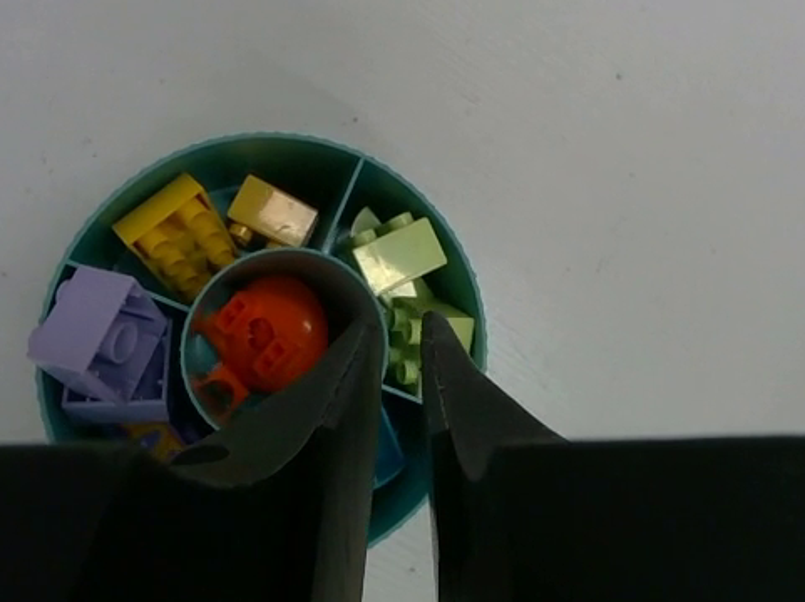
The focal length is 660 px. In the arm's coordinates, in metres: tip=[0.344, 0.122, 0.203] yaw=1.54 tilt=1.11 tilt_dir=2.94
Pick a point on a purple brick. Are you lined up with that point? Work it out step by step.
Purple brick: at (99, 336)
Spot straight below the gripper: (300, 357)
Gap right in the image ≈ -0.072 m
Gap up in the image ≈ 0.002 m
Image right, in the arm's axes = (cos(yaw), sin(yaw)) = (cos(1.54), sin(1.54)) = (0.031, 1.000)
Image up, in the arm's axes = (-sin(yaw), cos(yaw)) = (-1.000, 0.031)
Move = gap right × image right + gap up × image up = -0.072 × (0.031, 1.000) + 0.002 × (-1.000, 0.031) = (-0.004, -0.072) m
Goal = tip + move = (0.344, 0.122) + (-0.004, -0.072) = (0.340, 0.050) m
Length of the move = √((-0.004)² + (-0.072)²) = 0.072 m
Lined up (within 0.02 m)? 0.072 ≥ 0.02, so no
